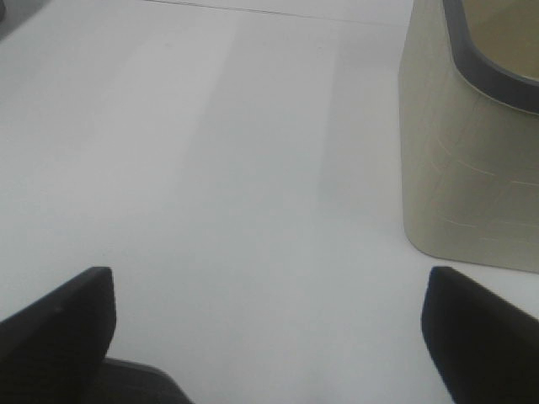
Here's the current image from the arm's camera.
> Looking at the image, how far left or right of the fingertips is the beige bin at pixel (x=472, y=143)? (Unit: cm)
Right by 14.2 centimeters
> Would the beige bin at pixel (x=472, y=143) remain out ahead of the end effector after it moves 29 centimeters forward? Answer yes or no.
No
